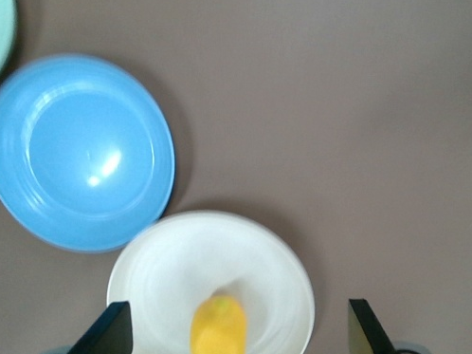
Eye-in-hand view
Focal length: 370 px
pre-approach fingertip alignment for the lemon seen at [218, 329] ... Left by 31 mm, down by 110 mm.
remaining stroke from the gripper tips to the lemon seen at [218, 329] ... 172 mm.
